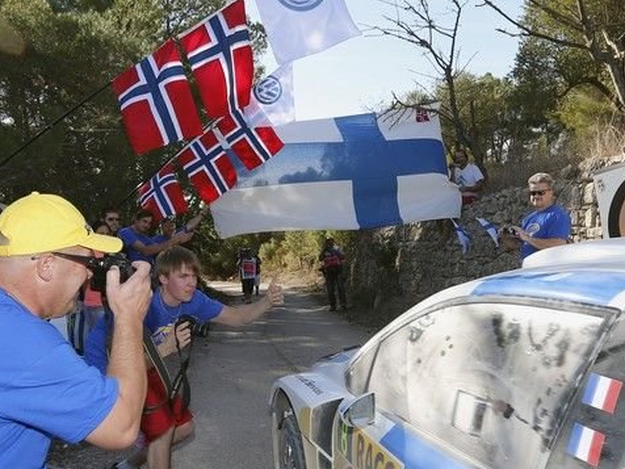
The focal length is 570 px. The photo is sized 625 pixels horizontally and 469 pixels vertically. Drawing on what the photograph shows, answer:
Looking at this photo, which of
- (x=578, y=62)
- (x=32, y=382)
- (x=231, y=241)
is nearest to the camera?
(x=32, y=382)

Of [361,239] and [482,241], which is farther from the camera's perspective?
[361,239]

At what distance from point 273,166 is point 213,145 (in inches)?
79.9

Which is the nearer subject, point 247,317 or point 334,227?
point 247,317

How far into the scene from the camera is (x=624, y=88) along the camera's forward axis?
945cm

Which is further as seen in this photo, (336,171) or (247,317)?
(336,171)

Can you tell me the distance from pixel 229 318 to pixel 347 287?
13.4m

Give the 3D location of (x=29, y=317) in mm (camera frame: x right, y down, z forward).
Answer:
(-796, 233, 1536)

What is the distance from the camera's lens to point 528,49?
76.3ft

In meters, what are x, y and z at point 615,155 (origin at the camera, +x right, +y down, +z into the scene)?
(4.41, -1.14, 8.83)

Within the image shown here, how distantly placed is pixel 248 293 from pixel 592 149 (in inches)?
439

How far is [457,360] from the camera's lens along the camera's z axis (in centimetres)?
208

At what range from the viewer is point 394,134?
11992 mm

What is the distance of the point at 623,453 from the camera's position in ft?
4.56

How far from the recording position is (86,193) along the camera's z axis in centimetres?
1013

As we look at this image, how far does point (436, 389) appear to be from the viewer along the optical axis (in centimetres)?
213

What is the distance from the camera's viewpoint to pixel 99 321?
3.69m

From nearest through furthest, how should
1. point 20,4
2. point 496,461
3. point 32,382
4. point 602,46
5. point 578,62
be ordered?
point 32,382, point 496,461, point 20,4, point 602,46, point 578,62

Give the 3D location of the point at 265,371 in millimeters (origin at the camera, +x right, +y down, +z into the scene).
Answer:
(-683, 1944, 8001)

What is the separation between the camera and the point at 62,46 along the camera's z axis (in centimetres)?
892

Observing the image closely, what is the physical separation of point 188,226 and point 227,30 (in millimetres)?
3352

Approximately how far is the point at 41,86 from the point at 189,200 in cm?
611

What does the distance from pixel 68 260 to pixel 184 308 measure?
7.28ft
